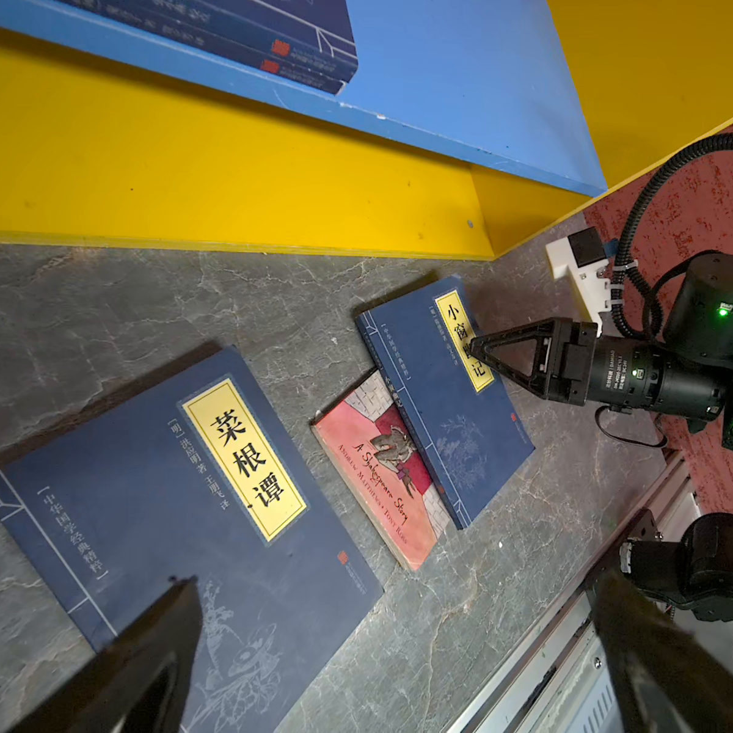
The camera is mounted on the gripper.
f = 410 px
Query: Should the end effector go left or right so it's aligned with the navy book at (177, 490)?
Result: left
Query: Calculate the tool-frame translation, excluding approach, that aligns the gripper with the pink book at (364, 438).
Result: 23 mm left, 101 mm down
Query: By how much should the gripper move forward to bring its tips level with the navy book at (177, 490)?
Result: 113 mm
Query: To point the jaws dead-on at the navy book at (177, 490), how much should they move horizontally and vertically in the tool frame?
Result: 119 mm left, 71 mm down
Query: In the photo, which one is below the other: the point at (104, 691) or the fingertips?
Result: the point at (104, 691)
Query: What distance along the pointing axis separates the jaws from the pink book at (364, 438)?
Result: 197 mm
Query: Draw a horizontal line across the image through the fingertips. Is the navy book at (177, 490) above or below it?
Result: above
